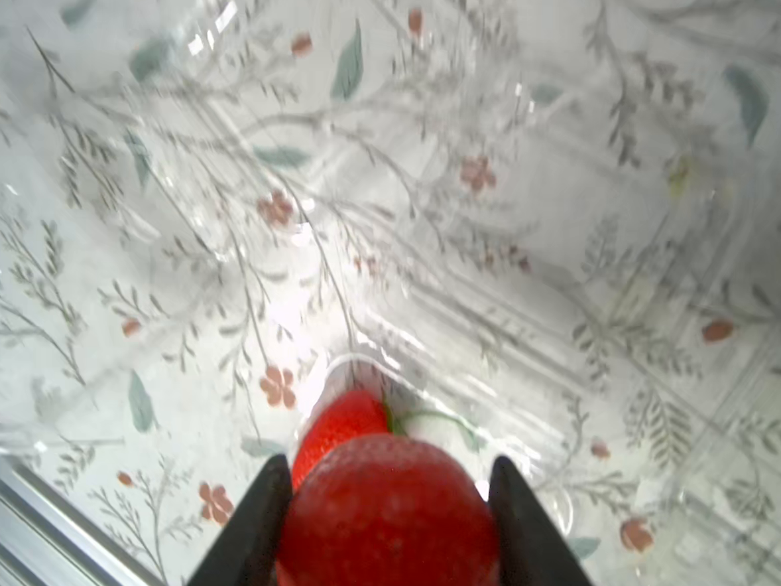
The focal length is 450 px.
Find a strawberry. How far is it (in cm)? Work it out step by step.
Pixel: (390, 538)
Opposite edges: (281, 533), (496, 533)
Span in pixels = 496 - 281 = 215 px
Physical span ≈ 3.5 cm
Distance = focal length × physical span / span in pixels = 450 × 3.5 / 215 = 7.3 cm
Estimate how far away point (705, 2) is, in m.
0.160
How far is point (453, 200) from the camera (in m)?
0.181
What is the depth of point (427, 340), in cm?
18.5
